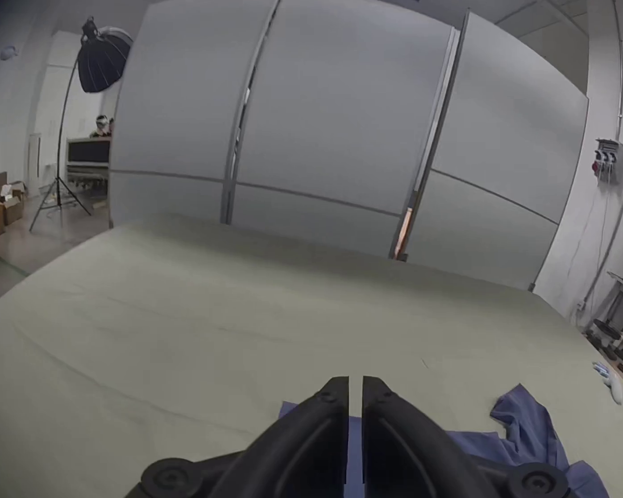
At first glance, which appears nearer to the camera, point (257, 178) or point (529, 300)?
point (529, 300)

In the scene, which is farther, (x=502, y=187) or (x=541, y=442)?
(x=502, y=187)

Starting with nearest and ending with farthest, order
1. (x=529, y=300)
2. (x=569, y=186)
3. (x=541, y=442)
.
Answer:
(x=541, y=442)
(x=529, y=300)
(x=569, y=186)

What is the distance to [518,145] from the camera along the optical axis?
1.109 metres

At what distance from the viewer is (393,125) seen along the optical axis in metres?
1.192

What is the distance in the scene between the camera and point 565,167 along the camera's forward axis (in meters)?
1.091

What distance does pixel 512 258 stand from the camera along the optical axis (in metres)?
1.359

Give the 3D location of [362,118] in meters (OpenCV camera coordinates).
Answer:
(0.238, -0.686, 1.198)

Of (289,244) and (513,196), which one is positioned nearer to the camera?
(289,244)

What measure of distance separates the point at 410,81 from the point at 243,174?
1.026 metres

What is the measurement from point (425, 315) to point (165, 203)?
5.032ft

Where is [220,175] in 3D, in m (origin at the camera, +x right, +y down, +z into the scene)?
(-0.518, -0.412, 1.346)

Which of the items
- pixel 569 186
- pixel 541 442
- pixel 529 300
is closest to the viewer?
pixel 541 442

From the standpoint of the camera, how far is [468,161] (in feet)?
3.913

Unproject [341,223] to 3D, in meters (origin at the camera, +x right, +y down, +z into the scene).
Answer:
(0.165, -0.142, 1.399)

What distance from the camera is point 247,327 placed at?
0.488m

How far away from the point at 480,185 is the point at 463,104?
48.8cm

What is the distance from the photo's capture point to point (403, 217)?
135.2 centimetres

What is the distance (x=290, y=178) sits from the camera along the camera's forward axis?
133.7cm

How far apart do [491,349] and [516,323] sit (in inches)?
10.99

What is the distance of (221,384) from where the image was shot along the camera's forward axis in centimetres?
34.8

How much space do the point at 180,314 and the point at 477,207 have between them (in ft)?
5.018

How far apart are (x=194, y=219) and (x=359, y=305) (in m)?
0.816
